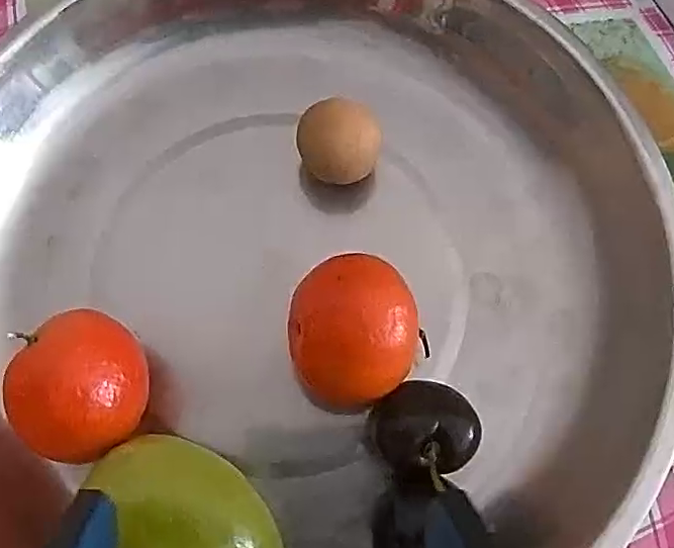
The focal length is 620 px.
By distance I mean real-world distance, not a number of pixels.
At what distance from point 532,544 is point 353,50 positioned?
16.6 cm

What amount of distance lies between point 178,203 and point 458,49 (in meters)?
0.107

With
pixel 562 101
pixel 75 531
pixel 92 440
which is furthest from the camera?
pixel 562 101

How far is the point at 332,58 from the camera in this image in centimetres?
20.9

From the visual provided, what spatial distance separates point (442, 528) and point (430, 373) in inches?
3.09

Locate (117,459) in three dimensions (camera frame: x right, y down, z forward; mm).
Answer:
(-52, 44, 137)

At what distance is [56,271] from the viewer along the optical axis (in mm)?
183

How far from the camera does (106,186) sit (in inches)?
7.62

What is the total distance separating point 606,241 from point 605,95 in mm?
45

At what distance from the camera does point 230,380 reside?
0.573 ft

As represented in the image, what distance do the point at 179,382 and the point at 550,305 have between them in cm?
11.4

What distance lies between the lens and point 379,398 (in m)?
0.160

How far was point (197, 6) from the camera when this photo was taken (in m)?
0.201

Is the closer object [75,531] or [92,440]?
[75,531]

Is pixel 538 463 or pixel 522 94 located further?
pixel 522 94

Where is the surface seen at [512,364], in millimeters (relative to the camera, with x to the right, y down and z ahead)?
(52, 26, 178)

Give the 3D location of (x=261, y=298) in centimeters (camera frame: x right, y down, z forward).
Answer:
(-2.2, 0.7, 18.3)

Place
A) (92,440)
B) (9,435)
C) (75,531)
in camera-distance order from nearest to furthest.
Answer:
1. (75,531)
2. (92,440)
3. (9,435)

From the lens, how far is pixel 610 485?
14.1 centimetres

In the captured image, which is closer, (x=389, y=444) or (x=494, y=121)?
(x=389, y=444)

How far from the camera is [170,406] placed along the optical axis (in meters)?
0.171

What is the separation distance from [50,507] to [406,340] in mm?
110

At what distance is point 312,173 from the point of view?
188mm
